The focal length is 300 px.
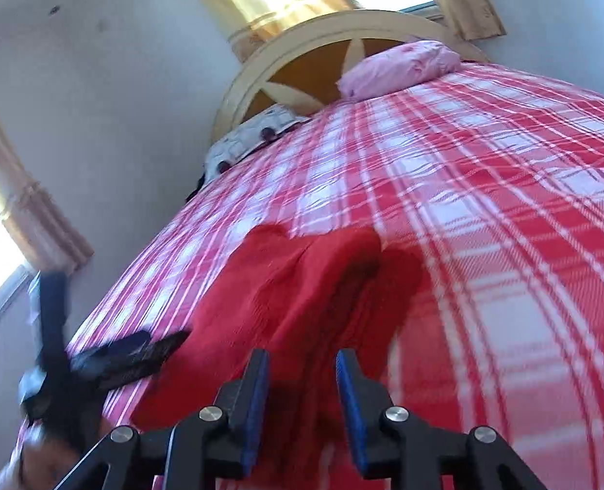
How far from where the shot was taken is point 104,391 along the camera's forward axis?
0.582ft

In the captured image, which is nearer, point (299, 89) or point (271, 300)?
point (271, 300)

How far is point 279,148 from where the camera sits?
115.7 centimetres

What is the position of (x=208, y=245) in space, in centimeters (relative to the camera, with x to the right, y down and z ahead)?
(-19.3, 0.0, 60.1)

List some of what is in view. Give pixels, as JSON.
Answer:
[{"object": "garment", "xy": [297, 294]}]

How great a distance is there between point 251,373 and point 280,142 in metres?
1.269

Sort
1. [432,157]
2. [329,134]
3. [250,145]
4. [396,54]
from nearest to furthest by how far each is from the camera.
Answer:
[432,157] → [329,134] → [396,54] → [250,145]

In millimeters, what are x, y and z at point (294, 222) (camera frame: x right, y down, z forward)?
(-12, -36, 471)

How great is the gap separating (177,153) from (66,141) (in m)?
0.875

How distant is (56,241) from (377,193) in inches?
65.92

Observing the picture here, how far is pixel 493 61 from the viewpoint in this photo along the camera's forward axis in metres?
1.185

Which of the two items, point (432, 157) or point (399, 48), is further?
point (399, 48)

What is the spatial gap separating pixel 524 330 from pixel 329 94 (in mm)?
1752

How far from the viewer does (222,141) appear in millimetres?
1523

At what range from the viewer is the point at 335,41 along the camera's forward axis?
4.617 ft

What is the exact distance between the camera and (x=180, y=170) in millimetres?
2145

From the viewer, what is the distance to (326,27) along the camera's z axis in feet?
4.483

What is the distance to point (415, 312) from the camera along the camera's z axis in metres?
0.203
